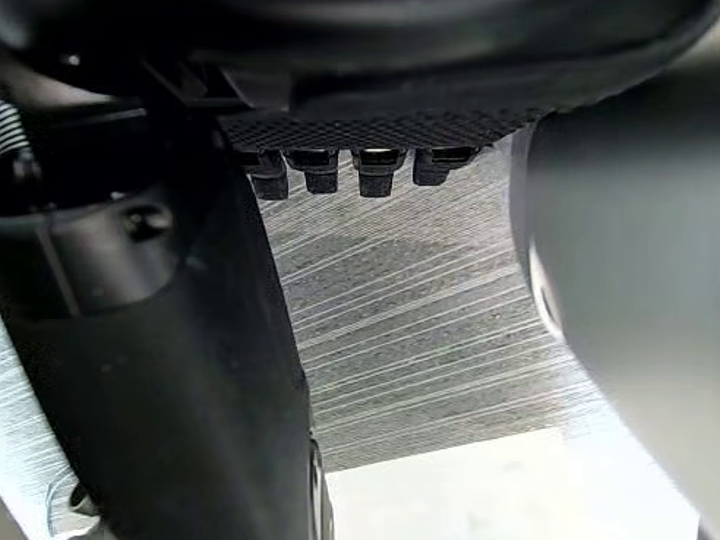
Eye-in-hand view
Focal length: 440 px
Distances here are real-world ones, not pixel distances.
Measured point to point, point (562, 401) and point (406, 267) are 314mm apart.
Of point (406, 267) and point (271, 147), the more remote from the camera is point (406, 267).
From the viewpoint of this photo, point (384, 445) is 746mm away.
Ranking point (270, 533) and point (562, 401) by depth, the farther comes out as point (562, 401).
